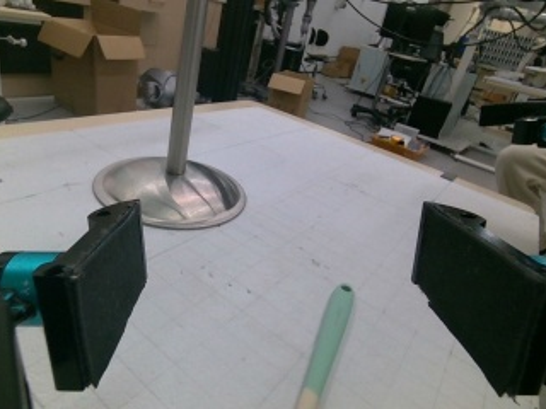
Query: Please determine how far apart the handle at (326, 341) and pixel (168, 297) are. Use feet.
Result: 0.3
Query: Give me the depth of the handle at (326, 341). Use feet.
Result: 0.8
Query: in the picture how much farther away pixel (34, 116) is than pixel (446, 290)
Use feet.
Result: 6.4
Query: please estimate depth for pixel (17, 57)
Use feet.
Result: 6.8
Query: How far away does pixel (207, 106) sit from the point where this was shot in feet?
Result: 2.2
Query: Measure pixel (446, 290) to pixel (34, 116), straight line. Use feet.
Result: 8.1
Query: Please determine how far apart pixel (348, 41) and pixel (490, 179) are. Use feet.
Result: 8.3
